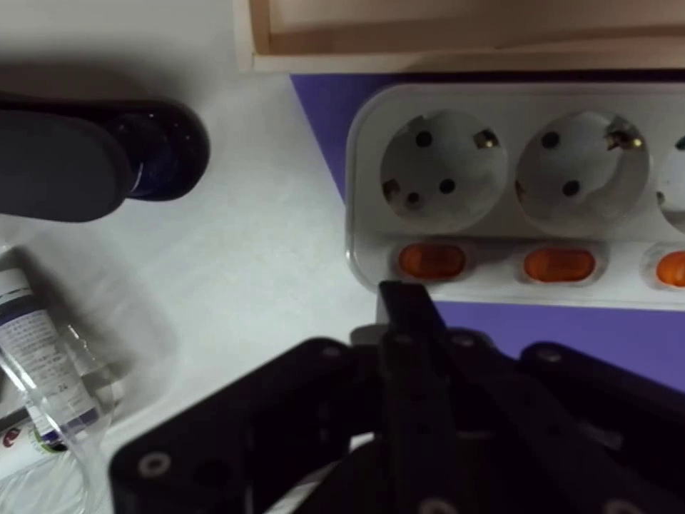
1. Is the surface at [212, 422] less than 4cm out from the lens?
no
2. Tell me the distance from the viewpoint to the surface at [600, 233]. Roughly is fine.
roughly 17cm
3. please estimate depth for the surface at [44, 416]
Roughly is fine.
roughly 21cm
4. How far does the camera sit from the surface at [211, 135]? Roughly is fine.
roughly 21cm
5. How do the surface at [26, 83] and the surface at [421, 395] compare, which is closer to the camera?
the surface at [421, 395]
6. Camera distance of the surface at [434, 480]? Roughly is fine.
roughly 7cm
